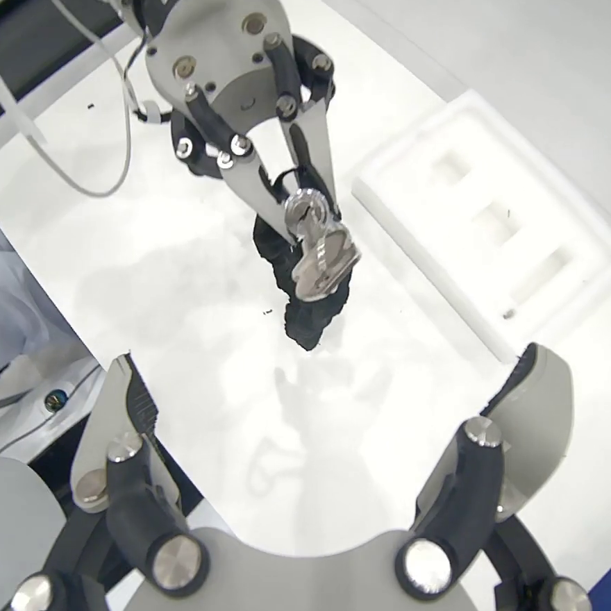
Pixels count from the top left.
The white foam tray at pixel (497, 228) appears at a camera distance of 403 mm.
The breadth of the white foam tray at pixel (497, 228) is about 210 mm.
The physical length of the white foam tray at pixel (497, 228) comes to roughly 311 mm.
